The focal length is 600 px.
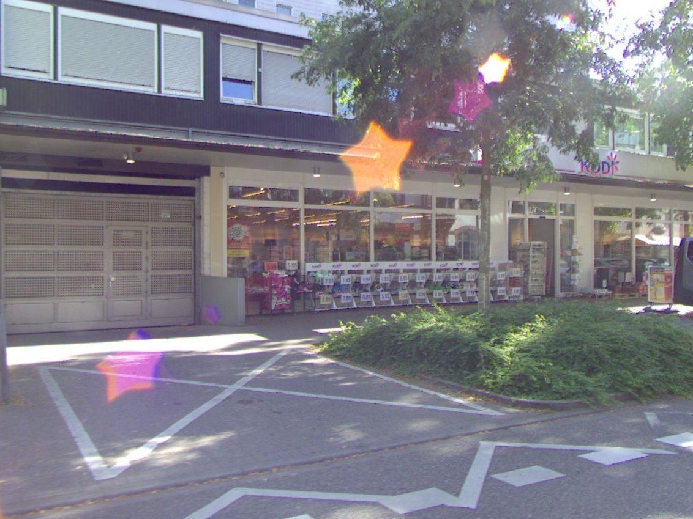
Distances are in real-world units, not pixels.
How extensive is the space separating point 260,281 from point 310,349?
527cm

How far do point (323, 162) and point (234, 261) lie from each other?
4059mm

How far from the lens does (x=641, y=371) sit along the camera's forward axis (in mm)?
7297

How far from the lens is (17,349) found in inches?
343

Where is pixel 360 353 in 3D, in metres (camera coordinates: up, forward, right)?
(-1.31, 8.85, 0.19)

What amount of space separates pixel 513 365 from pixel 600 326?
1490 mm

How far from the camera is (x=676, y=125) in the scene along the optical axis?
1775 centimetres

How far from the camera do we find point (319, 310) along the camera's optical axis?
1460 cm

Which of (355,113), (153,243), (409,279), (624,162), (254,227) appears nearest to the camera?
(355,113)

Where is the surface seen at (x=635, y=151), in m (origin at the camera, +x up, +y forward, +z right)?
(3.24, 19.77, 8.88)

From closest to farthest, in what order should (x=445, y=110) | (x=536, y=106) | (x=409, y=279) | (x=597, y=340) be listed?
1. (x=597, y=340)
2. (x=536, y=106)
3. (x=445, y=110)
4. (x=409, y=279)

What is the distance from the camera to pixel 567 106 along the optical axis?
9.88 m

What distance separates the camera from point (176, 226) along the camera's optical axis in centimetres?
1401

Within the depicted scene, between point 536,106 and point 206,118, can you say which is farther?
point 206,118

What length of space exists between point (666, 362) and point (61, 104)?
11708 mm

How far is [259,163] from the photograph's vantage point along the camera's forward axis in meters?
14.4

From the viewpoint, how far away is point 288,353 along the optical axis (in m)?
9.14

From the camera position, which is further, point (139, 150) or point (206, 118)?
point (206, 118)

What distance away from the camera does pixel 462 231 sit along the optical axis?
782 inches

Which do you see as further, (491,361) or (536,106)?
(536,106)

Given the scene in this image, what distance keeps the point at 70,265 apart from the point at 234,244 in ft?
12.5

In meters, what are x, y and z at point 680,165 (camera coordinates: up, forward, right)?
(2.98, 21.15, 10.91)

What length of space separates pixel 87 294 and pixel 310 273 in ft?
17.2
